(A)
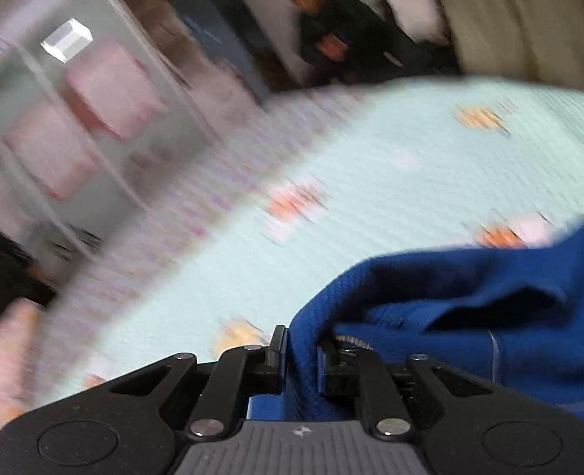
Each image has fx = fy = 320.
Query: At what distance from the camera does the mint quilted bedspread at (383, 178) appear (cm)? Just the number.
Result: 48.6
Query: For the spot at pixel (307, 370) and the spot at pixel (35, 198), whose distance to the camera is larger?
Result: spot at pixel (35, 198)
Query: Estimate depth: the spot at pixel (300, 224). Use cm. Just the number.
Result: 51.7
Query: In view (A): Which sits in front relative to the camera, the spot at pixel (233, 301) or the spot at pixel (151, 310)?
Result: spot at pixel (233, 301)
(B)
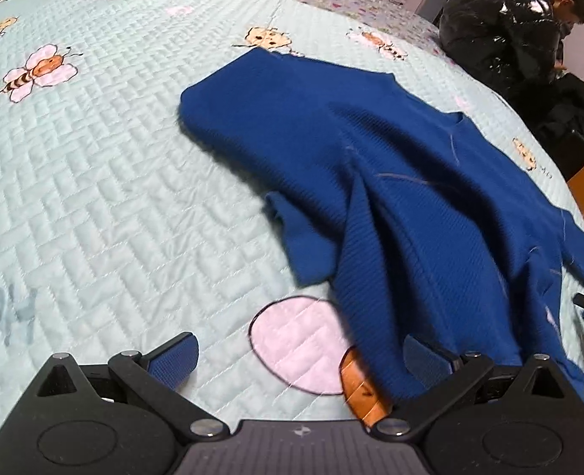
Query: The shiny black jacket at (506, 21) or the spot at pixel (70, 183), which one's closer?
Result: spot at pixel (70, 183)
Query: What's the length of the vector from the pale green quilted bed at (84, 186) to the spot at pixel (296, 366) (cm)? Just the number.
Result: 19.7
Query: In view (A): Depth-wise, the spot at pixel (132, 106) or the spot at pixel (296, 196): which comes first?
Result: spot at pixel (296, 196)
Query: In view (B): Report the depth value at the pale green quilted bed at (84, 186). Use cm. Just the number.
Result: 19.7
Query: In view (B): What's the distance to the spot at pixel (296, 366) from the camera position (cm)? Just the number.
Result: 18.0
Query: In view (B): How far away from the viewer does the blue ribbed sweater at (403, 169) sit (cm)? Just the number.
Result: 29.5
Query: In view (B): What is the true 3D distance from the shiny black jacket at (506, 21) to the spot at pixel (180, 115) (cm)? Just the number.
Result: 101.6
